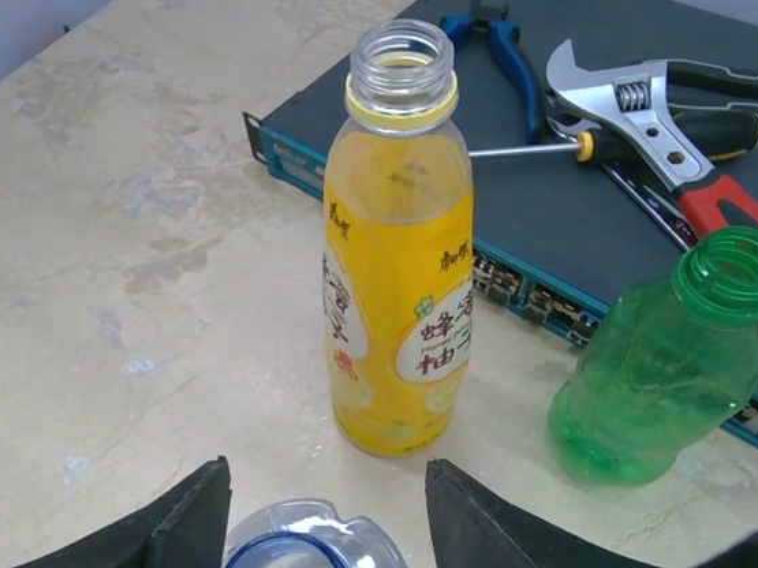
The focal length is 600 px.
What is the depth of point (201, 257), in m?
0.406
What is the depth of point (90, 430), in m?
0.342
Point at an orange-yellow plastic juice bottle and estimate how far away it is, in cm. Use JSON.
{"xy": [396, 273], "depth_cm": 19.7}
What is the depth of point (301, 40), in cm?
53.2
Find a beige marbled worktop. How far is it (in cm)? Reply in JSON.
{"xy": [21, 273], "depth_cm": 41.0}
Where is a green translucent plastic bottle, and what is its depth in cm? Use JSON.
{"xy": [656, 369], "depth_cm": 21.8}
